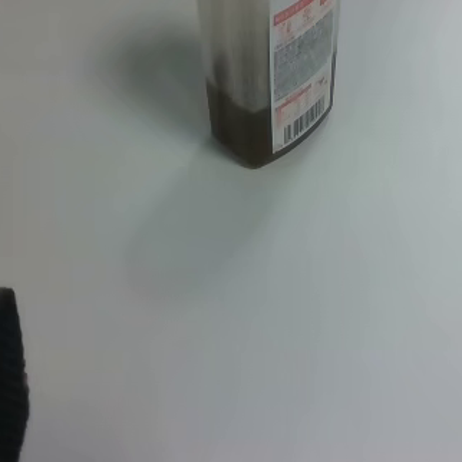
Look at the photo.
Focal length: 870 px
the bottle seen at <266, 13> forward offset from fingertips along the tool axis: 0.233 metres
